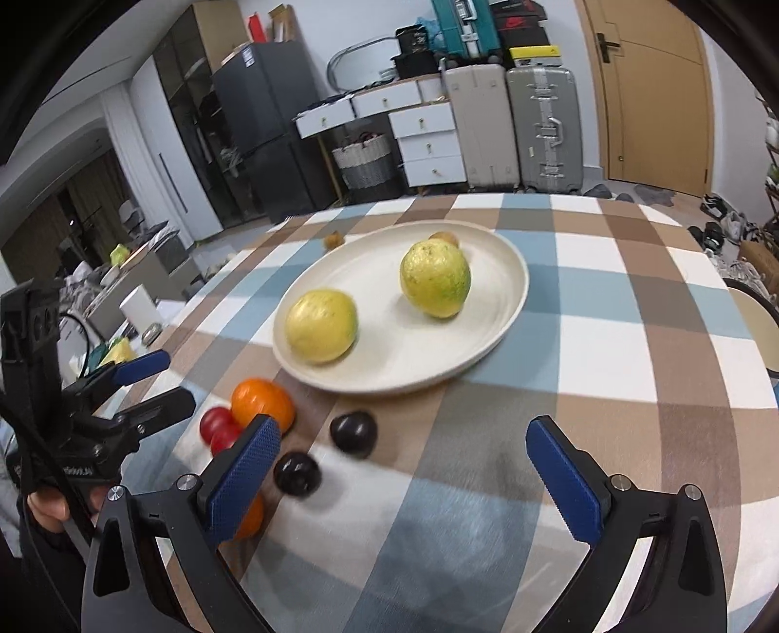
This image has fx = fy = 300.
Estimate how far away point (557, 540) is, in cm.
9.6
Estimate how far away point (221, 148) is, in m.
1.730
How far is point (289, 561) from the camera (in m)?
0.114
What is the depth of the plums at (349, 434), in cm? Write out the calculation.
Physical size ≈ 2.5 cm
Opposite edges: (329, 434), (378, 434)
Size in the image = 378 - 329 = 49 px
Depth = focal length * physical size / size in the image = 300 * 2.5 / 49 = 15.3 cm
